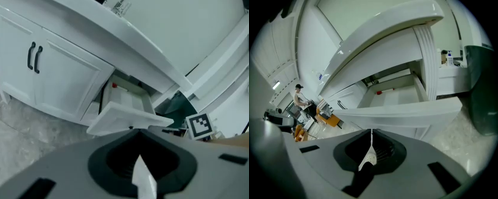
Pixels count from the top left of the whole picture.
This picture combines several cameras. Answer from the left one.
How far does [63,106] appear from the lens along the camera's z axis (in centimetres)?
46.2

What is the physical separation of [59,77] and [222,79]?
8.307 ft

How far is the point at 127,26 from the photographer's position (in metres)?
0.18

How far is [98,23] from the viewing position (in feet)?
0.57

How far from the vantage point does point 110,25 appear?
17.9 centimetres

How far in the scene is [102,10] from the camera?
0.495ft

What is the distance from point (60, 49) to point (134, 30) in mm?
248

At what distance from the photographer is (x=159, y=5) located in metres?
0.50

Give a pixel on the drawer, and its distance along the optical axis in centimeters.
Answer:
(129,119), 28.4 centimeters

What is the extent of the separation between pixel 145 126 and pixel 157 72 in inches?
8.87

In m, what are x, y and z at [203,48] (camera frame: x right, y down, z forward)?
(1.071, -0.672, 0.804)

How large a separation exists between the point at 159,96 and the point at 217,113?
10.806 ft

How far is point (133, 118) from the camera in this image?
279mm

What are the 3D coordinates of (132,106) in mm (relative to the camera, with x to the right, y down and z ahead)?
(41, 39, 465)

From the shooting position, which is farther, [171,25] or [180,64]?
[180,64]

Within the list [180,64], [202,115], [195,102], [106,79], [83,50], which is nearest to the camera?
[202,115]

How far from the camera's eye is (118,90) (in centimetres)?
47.0

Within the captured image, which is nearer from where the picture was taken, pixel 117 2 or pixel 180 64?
pixel 117 2
